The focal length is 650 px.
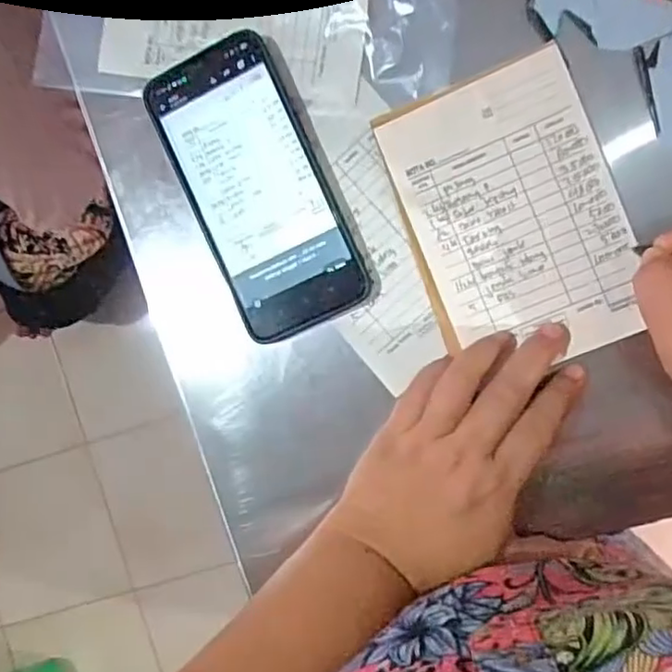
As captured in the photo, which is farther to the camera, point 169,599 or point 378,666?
point 169,599

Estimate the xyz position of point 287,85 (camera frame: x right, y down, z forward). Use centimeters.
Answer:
(-2.7, -14.3, 36.9)

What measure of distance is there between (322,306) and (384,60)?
0.460 feet

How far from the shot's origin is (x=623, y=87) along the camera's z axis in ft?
1.121

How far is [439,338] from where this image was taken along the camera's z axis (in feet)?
1.199

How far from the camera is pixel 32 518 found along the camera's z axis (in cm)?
128.1

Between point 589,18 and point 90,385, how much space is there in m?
1.113

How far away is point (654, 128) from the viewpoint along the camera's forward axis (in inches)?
13.39

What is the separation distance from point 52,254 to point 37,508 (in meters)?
0.602

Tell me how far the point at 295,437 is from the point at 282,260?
10.7cm

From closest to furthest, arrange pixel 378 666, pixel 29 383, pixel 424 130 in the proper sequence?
pixel 378 666, pixel 424 130, pixel 29 383

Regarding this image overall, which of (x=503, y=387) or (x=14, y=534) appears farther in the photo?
(x=14, y=534)

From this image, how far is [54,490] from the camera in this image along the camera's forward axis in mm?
1272

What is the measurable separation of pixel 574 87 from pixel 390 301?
15.0 cm

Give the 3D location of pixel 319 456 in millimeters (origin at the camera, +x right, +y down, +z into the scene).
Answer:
(-10, 72, 386)

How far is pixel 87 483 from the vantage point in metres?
1.254

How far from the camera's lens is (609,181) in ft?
1.128

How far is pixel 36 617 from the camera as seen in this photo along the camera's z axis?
126.6cm

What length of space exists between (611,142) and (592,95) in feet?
0.090

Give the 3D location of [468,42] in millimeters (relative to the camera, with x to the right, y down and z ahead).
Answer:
(71, -157, 346)

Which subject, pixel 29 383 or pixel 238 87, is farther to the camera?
pixel 29 383

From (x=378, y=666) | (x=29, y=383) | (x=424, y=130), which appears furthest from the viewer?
(x=29, y=383)

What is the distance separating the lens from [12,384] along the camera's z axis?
1248 millimetres
